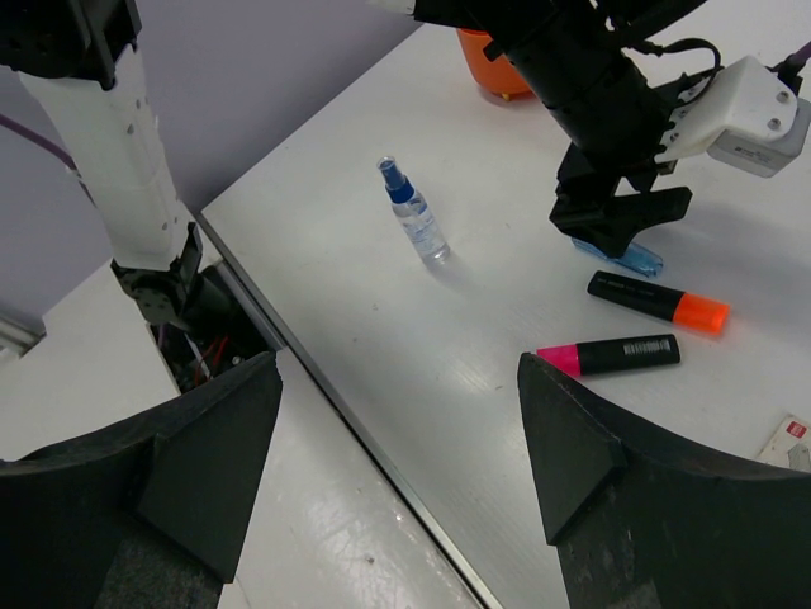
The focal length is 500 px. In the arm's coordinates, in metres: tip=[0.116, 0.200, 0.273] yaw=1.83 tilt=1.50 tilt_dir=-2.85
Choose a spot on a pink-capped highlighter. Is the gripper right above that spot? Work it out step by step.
Pink-capped highlighter: pixel (608, 355)
Spot straight below the gripper: (554, 529)
Gap right in the image ≈ 0.061 m
Gap up in the image ≈ 0.117 m
Image right, in the arm's axes = (cos(yaw), sin(yaw)) = (cos(1.83), sin(1.83)) = (-0.256, 0.967)
Image up, in the arm's axes = (-sin(yaw), cos(yaw)) = (-0.967, -0.256)
Move = gap right * image right + gap up * image up = 0.061 * (-0.256, 0.967) + 0.117 * (-0.967, -0.256) = (-0.129, 0.029) m
Target = tip + move = (0.116, 0.200) + (-0.129, 0.029) = (-0.013, 0.229) m
Distance to move = sqrt((-0.129)^2 + 0.029^2) = 0.132 m
Lined up (within 0.02 m)? 0.132 >= 0.02, so no
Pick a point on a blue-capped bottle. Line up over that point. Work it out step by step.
Blue-capped bottle: pixel (416, 216)
Spot straight below the gripper: (554, 529)
Gap right in the image ≈ -0.074 m
Gap up in the image ≈ 0.262 m
Image right, in the arm's axes = (cos(yaw), sin(yaw)) = (cos(1.83), sin(1.83)) = (-0.256, 0.967)
Image up, in the arm's axes = (-sin(yaw), cos(yaw)) = (-0.967, -0.256)
Move = gap right * image right + gap up * image up = -0.074 * (-0.256, 0.967) + 0.262 * (-0.967, -0.256) = (-0.234, -0.139) m
Target = tip + move = (0.116, 0.200) + (-0.234, -0.139) = (-0.118, 0.061) m
Distance to move = sqrt((-0.234)^2 + (-0.139)^2) = 0.272 m
Lined up before moving (within 0.02 m)? 0.272 >= 0.02, so no
